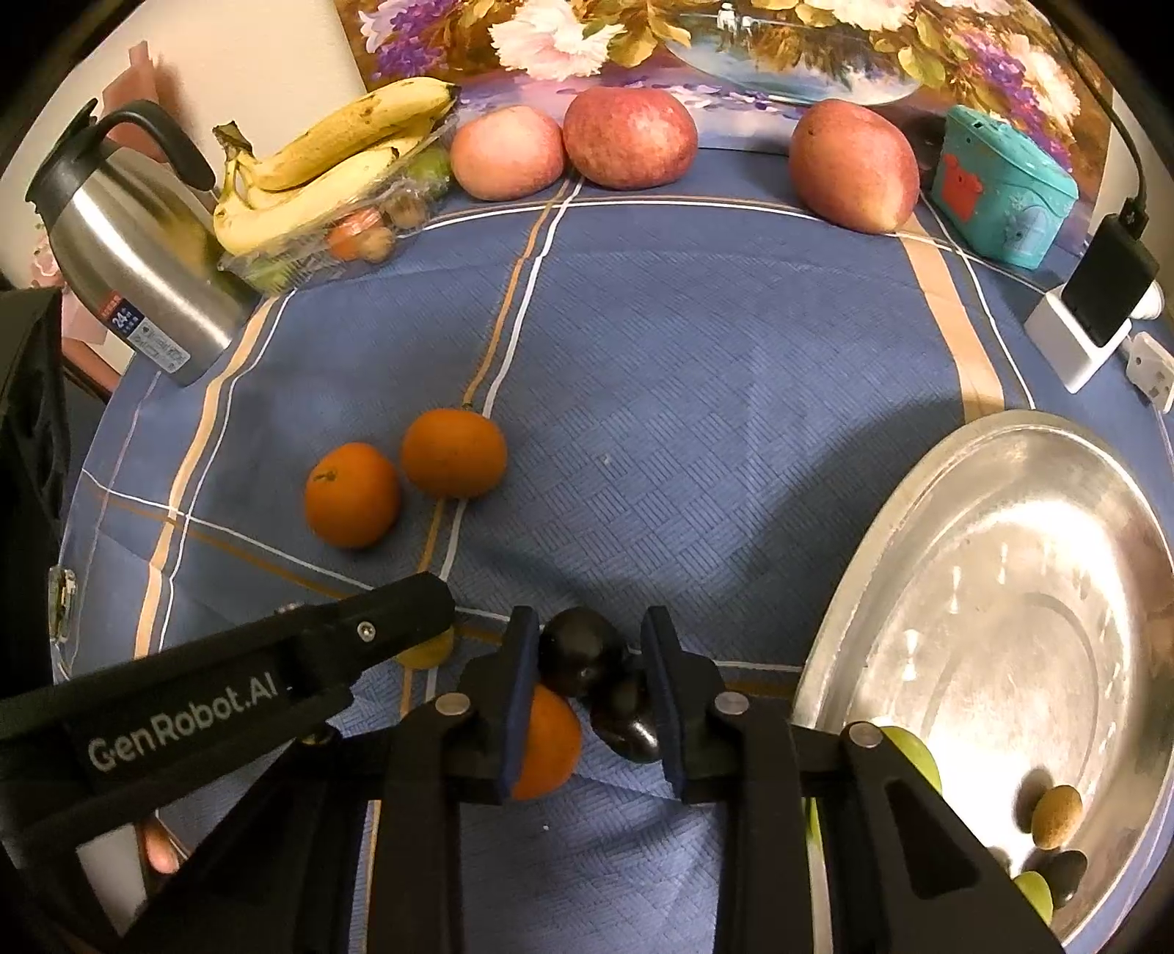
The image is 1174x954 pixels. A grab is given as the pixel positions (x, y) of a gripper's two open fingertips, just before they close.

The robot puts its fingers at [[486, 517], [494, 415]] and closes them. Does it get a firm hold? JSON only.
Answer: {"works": true}

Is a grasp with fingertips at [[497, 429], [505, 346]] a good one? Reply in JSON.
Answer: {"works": false, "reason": "finger_hits_object"}

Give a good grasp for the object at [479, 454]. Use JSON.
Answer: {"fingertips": [[455, 549], [482, 396]]}

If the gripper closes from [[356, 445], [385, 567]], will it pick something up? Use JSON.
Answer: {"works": true}

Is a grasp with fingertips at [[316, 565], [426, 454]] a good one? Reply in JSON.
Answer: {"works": false, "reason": "blocked"}

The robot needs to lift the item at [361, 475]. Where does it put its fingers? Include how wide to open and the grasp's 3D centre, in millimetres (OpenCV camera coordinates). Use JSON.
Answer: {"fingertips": [[329, 605], [400, 408]], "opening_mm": 85, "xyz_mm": [-88, -1, 162]}

